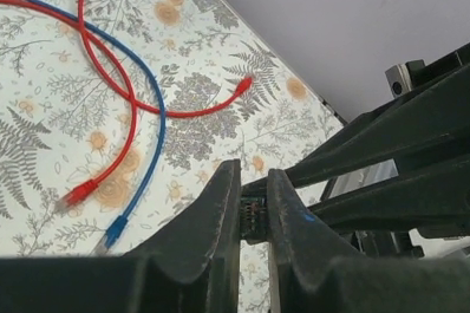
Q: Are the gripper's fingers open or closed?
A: Closed or nearly closed
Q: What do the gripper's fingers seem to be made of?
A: They seem to be made of dark plastic.
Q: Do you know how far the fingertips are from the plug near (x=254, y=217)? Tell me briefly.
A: roughly 21 mm
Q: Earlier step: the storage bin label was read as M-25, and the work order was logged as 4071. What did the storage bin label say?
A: M-25
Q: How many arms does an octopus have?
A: An octopus has eight arms.
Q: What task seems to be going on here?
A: The gripper seems to be used for handling or sorting the red and blue cables.
